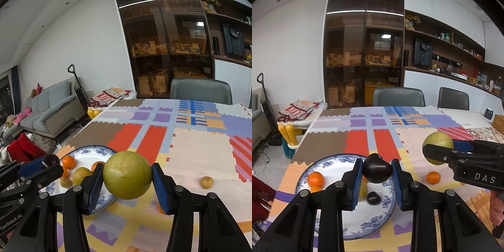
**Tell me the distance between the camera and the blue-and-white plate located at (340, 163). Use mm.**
281

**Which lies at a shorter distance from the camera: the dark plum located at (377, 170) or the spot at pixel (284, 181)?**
dark plum located at (377, 170)

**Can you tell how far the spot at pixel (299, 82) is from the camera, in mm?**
1292

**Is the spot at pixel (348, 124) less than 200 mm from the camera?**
no

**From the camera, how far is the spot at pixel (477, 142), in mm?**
136

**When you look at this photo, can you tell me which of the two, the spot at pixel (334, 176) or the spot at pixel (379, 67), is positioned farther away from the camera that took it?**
spot at pixel (379, 67)

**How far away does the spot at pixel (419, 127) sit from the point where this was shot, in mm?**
490

